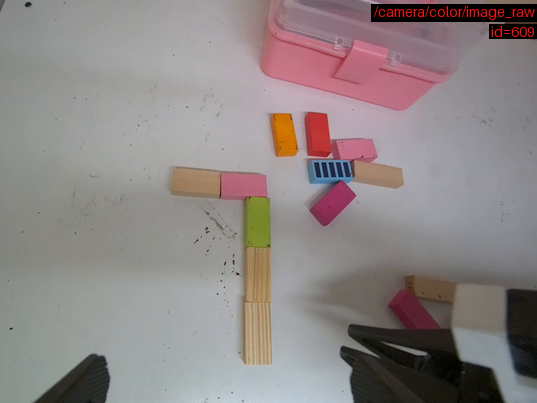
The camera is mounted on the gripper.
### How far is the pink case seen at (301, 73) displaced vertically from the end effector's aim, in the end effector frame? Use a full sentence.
Relative to where the jaws point in the wrist view, the pink case seen at (301, 73) is 10.6cm up.

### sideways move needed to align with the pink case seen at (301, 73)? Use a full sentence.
Taken left-right from the claw, the pink case seen at (301, 73) is located 10.3cm to the right.

